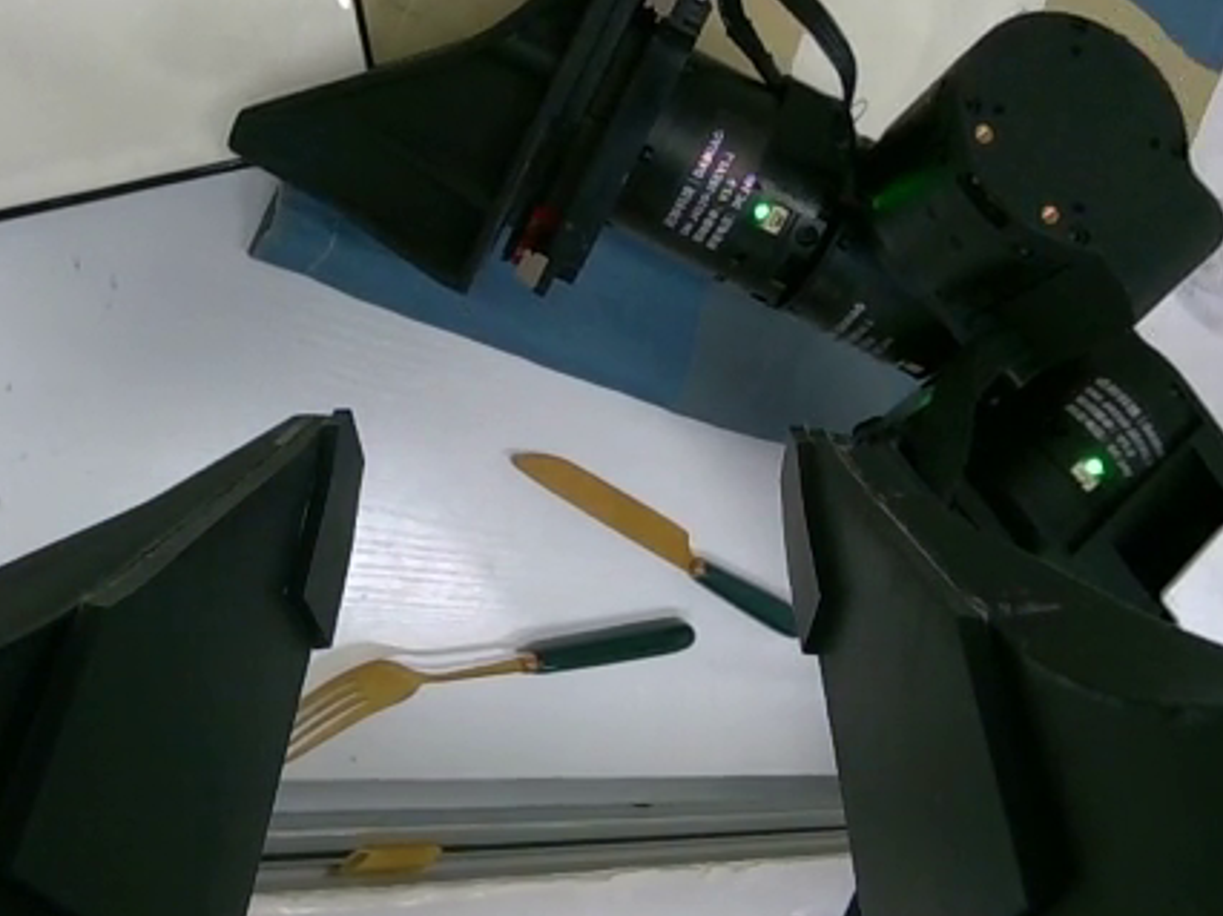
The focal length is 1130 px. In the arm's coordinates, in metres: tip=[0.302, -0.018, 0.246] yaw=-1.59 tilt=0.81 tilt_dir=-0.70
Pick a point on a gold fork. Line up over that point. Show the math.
Gold fork: at (374, 684)
Going straight down, the gripper lands at: (159, 192)
Error right in the image ≈ 0.059 m
Error up in the image ≈ -0.192 m
Image right, in the arm's axes = (cos(yaw), sin(yaw)) = (cos(-1.59), sin(-1.59)) = (-0.019, -1.000)
Image up, in the arm's axes = (-sin(yaw), cos(yaw)) = (1.000, -0.019)
Move = error right × image right + error up × image up = 0.059 × (-0.019, -1.000) + (-0.192) × (1.000, -0.019) = (-0.193, -0.055) m
Target = tip + move = (0.302, -0.018) + (-0.193, -0.055) = (0.109, -0.073) m
Length of the move = √((-0.193)² + (-0.055)²) = 0.201 m
Lined up before the move (within 0.02 m)? 0.201 ≥ 0.02, so no
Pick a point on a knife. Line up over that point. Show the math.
Knife: at (598, 498)
Going straight down, the gripper lands at: (159, 192)
Error right in the image ≈ 0.160 m
Error up in the image ≈ -0.141 m
Image right, in the arm's axes = (cos(yaw), sin(yaw)) = (cos(-1.59), sin(-1.59)) = (-0.019, -1.000)
Image up, in the arm's axes = (-sin(yaw), cos(yaw)) = (1.000, -0.019)
Move = error right × image right + error up × image up = 0.160 × (-0.019, -1.000) + (-0.141) × (1.000, -0.019) = (-0.144, -0.157) m
Target = tip + move = (0.302, -0.018) + (-0.144, -0.157) = (0.158, -0.175) m
Length of the move = √((-0.144)² + (-0.157)²) = 0.213 m
Lined up before the move (within 0.02 m)? 0.213 ≥ 0.02, so no
